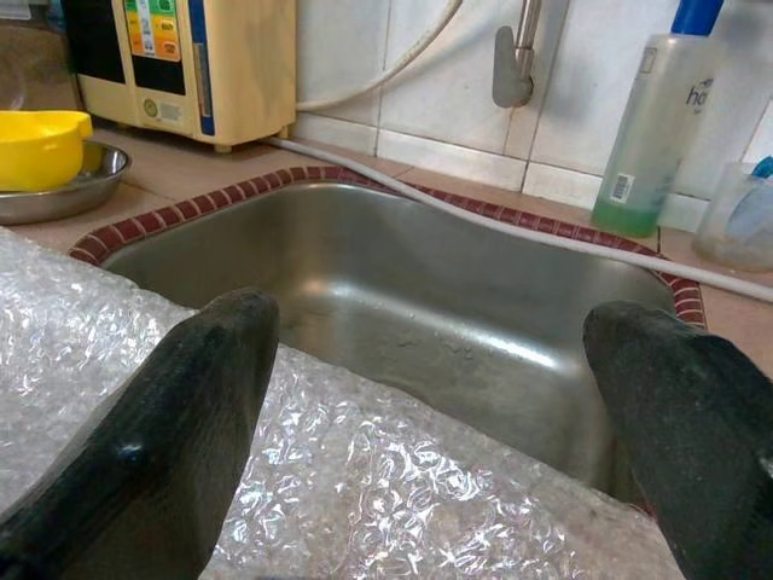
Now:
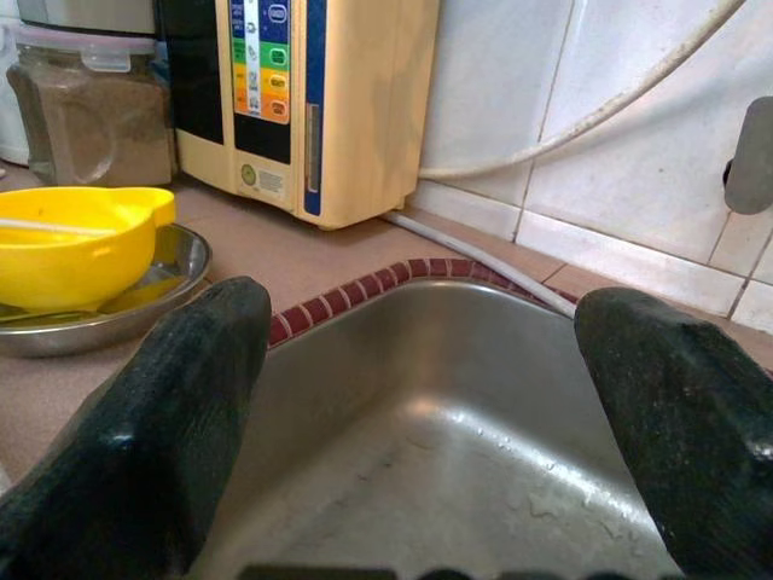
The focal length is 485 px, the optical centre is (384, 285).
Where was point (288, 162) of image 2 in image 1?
[183, 93]
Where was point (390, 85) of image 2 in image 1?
[260, 28]
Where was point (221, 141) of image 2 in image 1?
[123, 81]
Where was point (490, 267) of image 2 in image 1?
[354, 170]
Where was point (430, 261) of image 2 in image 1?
[307, 168]
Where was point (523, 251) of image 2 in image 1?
[383, 161]
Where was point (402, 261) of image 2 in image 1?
[285, 168]
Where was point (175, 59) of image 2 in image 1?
[69, 9]
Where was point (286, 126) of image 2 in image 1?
[179, 63]
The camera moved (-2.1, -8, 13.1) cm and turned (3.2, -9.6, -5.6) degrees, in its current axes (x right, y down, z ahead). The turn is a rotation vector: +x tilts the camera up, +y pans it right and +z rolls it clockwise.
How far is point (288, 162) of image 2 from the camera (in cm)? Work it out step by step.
Same point in image 1: (183, 93)
Lens distortion: small
With the camera's turn undone = (183, 93) rotated by (-3.2, 9.6, 5.6) degrees = (292, 119)
Shift in y = 119 - 162 = -43 px
Pixels from centre = 119 - 285 = -166 px
Depth = (focal length × move down - pixels from centre × move ahead) / shift = (485 × (-8) - (-166) × 13.1) / (-43) = (-3880 - (-2174.6)) / (-43) = -1705.4 / (-43) = 39.7 cm
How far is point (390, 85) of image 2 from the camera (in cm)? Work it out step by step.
Same point in image 1: (260, 28)
Lens distortion: small
With the camera's turn undone = (260, 28) rotated by (-3.2, 9.6, 5.6) degrees = (369, 61)
Shift in y = 61 - 85 = -24 px
Pixels from centre = 61 - 285 = -224 px
Depth = (focal length × move down - pixels from centre × move ahead) / shift = (485 × (-8) - (-224) × 13.1) / (-24) = (-3880 - (-2934.4)) / (-24) = -945.6 / (-24) = 39.4 cm
